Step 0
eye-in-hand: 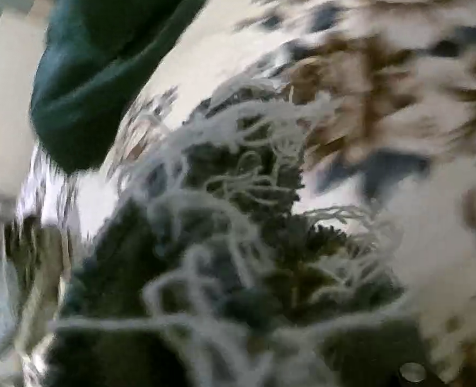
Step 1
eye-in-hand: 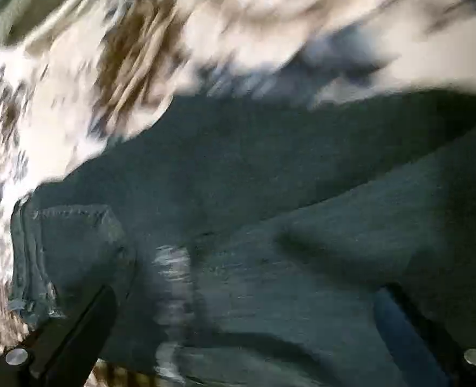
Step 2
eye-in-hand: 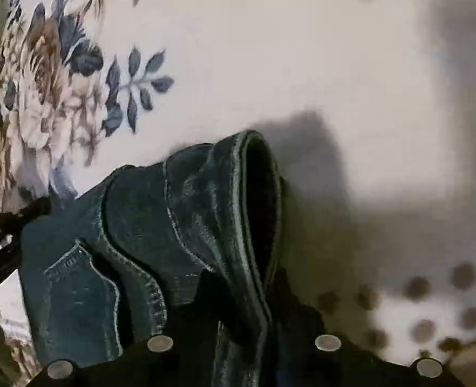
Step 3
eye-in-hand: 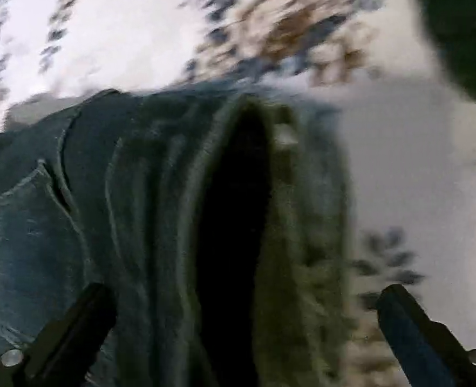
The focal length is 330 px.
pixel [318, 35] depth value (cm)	26
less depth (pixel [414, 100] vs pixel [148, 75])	pixel [414, 100]
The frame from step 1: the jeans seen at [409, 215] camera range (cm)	13
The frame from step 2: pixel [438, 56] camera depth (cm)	10
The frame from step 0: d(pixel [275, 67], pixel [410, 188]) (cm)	18
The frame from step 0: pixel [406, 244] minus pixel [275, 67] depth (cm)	-12
